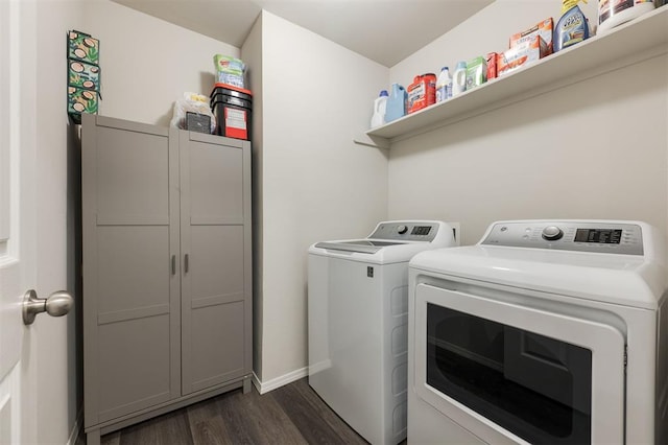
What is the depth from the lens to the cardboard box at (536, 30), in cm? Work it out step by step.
Edges: (510, 37), (553, 37)
True size across the line of sight ≈ 21.1 cm
Size in pixels = 553 - 510 = 43 px
Focal length ≈ 280 px
Distance = focal length * true size / size in pixels = 280 * 21.1 / 43 = 137.4 cm
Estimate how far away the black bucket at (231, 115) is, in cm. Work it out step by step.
Edges: (231, 85), (231, 138)
True size across the line of sight ≈ 34.9 cm
Size in pixels = 138 - 85 = 53 px
Distance = focal length * true size / size in pixels = 280 * 34.9 / 53 = 184.4 cm
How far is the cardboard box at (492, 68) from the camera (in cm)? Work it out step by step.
Edges: (492, 52), (491, 79)
True size across the line of sight ≈ 15.3 cm
Size in pixels = sqrt((492 - 491)^2 + (79 - 52)^2) = 27 px
Distance = focal length * true size / size in pixels = 280 * 15.3 / 27 = 158.7 cm
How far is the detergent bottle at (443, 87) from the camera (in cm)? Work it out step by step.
Edges: (443, 66), (443, 101)
True size across the line of sight ≈ 22.1 cm
Size in pixels = 101 - 66 = 35 px
Distance = focal length * true size / size in pixels = 280 * 22.1 / 35 = 176.8 cm
